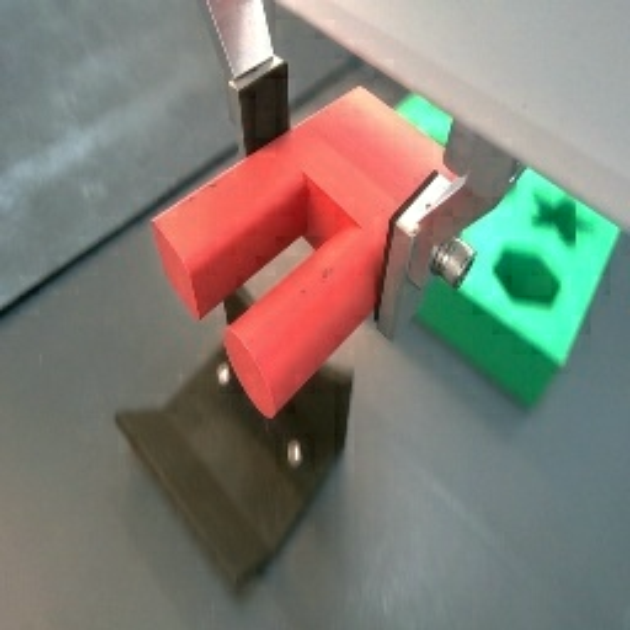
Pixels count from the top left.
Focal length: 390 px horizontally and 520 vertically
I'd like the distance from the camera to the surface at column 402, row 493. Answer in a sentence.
The range from the camera to the surface at column 402, row 493 is 27.0 cm.
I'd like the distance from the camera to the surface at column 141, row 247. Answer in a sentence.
The range from the camera to the surface at column 141, row 247 is 39.2 cm.
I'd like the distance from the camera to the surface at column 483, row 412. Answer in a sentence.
The range from the camera to the surface at column 483, row 412 is 30.3 cm.
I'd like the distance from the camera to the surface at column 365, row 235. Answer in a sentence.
The range from the camera to the surface at column 365, row 235 is 13.2 cm.
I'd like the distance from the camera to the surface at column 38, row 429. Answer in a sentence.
The range from the camera to the surface at column 38, row 429 is 29.2 cm.
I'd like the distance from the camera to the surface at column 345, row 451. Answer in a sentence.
The range from the camera to the surface at column 345, row 451 is 28.6 cm.
